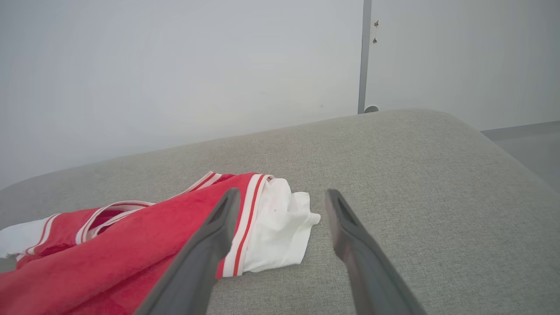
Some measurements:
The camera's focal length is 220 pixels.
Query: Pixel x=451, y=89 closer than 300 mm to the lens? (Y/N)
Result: N.
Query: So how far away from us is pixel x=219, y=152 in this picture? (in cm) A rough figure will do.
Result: Depth: 39 cm.
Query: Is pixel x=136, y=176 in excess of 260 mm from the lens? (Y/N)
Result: Y.
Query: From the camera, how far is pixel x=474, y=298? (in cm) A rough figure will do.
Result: 17 cm, roughly.
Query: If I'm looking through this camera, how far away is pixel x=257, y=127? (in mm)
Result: Around 616 mm.
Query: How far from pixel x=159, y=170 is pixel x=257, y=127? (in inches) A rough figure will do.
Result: It's about 12 in.
